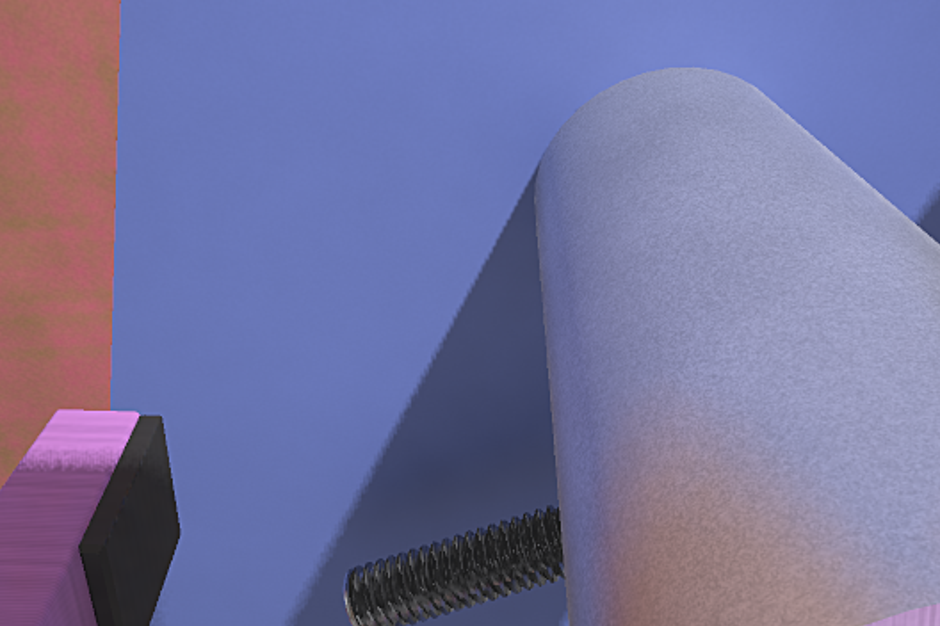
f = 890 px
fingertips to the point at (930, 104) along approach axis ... 8.1 cm
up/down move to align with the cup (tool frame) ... 1.5 cm up
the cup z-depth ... 8.3 cm
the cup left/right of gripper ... Right
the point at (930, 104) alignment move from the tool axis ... 8.6 cm right; 1.4 cm up
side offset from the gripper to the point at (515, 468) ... 1.8 cm right
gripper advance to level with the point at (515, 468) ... 8.8 cm
